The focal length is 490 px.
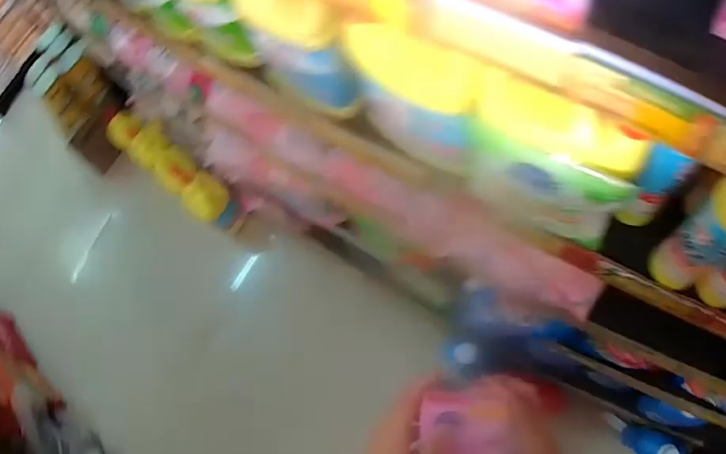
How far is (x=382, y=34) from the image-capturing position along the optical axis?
1.281ft

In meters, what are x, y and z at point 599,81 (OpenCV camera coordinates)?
(0.131, -0.081, 0.241)

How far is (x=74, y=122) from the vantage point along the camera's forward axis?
69.27 inches

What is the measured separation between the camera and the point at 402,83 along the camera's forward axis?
0.420m

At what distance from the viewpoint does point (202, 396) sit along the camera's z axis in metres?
2.032

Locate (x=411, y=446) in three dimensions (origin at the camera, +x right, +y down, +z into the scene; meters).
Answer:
(0.032, 0.187, 0.385)

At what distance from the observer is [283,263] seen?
72.34 inches

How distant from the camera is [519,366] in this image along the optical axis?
1174 mm

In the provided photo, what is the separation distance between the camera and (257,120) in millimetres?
925

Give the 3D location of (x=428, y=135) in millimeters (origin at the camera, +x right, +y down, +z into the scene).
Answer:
(64, -90, 471)

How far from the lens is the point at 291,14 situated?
1.475 ft

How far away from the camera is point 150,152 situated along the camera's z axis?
5.766ft
